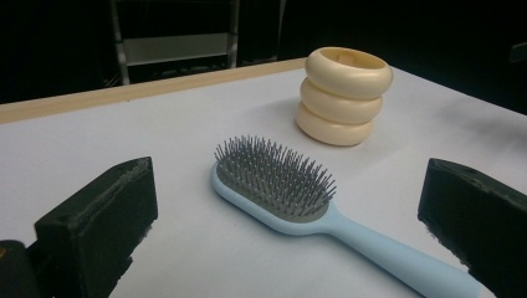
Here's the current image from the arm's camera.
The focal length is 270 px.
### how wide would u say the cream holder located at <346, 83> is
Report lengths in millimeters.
About 95 mm, judging by the image.

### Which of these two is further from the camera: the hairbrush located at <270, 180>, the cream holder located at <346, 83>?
The cream holder is more distant.

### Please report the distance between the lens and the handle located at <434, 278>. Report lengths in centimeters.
Its depth is about 18.6 cm.

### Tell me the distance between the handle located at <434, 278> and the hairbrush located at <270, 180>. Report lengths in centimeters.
It comes to 13.8 cm.

